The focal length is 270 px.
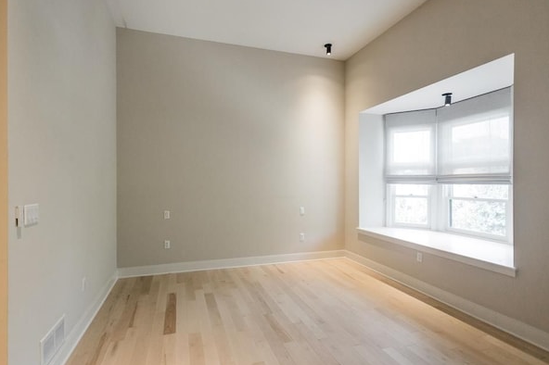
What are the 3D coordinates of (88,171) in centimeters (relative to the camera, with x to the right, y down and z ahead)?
(-177, -10, 256)

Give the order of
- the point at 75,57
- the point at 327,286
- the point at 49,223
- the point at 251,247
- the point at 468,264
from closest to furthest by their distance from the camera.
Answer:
the point at 49,223 < the point at 75,57 < the point at 468,264 < the point at 327,286 < the point at 251,247

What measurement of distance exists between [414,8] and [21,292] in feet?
14.6

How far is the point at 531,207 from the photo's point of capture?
7.43 ft

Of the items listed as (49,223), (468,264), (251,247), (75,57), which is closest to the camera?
(49,223)

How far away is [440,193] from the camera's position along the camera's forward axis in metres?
4.04

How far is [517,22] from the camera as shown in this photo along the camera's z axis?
234 centimetres

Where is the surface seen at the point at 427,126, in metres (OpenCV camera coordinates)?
(2.33, -0.85, 4.20)

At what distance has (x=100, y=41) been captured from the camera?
2.95 metres

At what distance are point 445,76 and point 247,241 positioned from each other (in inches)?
130

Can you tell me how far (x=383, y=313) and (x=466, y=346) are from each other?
0.70 meters

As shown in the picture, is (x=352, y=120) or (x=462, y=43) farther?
(x=352, y=120)

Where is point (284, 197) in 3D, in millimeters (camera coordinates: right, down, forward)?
(154, 252, 4425)

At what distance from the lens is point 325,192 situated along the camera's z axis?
4655 millimetres

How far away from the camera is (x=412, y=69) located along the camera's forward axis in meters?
3.38

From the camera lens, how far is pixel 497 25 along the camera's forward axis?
249 cm

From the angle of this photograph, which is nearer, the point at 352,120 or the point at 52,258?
the point at 52,258

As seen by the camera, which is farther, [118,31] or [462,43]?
[118,31]

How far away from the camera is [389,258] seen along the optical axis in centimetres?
375

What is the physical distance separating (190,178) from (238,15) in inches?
88.2

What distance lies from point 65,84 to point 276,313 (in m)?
2.67

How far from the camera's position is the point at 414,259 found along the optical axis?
337 centimetres

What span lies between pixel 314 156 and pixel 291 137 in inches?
20.1
